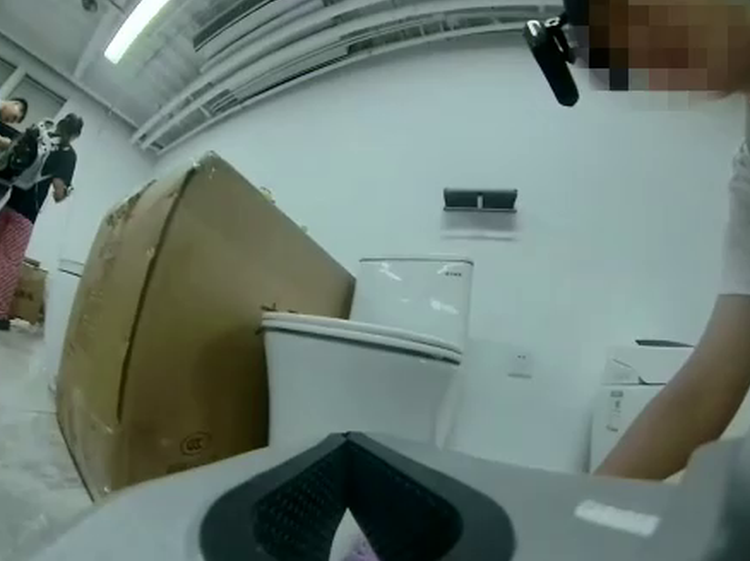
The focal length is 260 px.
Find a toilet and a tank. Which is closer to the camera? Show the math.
Toilet: at (377, 370), depth: about 31.2 cm
Tank: at (420, 295), depth: about 73.2 cm
Compare the depths: 31.2 < 73.2
Answer: toilet
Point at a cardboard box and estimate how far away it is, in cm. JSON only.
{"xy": [161, 385], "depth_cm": 33.3}
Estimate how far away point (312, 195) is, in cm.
138.0
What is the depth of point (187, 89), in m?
1.896
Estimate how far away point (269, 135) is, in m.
1.780
